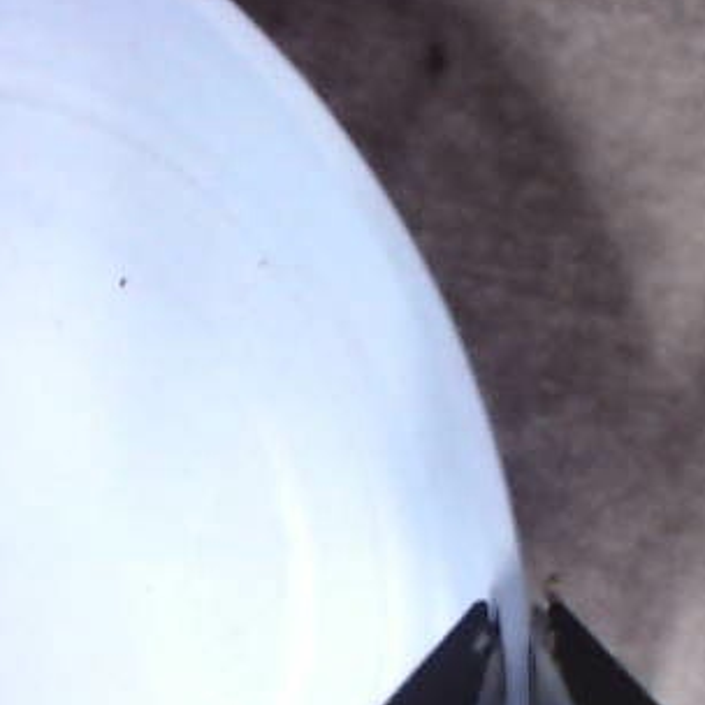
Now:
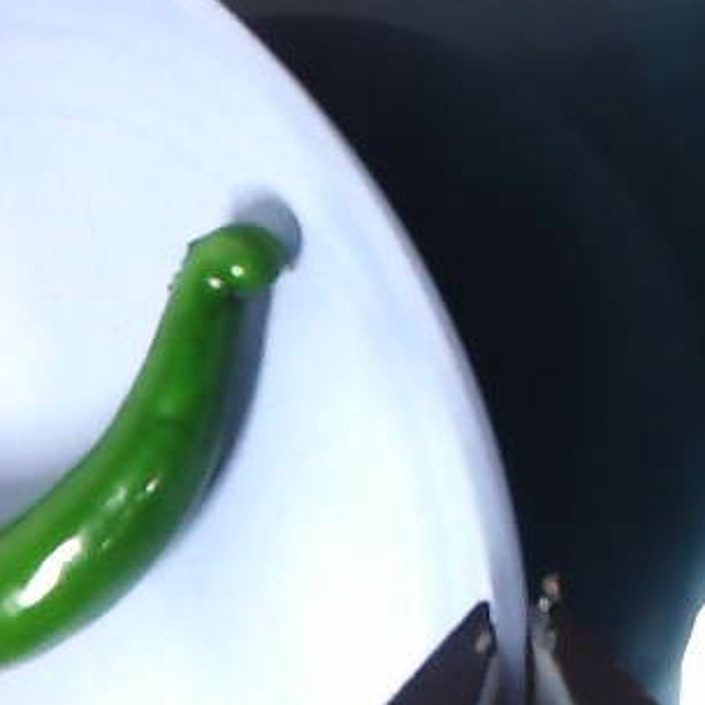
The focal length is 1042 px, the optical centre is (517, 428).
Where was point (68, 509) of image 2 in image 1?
out of view
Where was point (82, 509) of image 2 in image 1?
out of view
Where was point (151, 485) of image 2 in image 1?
out of view
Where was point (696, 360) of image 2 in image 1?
out of view
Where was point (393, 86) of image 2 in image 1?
out of view
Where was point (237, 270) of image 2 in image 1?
out of view
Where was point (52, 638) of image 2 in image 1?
out of view
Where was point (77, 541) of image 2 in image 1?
out of view
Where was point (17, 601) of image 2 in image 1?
out of view
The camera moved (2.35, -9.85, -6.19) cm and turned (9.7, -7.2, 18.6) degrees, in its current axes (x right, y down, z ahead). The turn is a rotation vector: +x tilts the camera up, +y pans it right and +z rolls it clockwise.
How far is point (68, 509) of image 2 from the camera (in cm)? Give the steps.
In image 1: out of view, so can't triangulate
Depth by eye ≈ 15.7 cm
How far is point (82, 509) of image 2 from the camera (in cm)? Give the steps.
In image 1: out of view, so can't triangulate
Depth by eye ≈ 15.6 cm
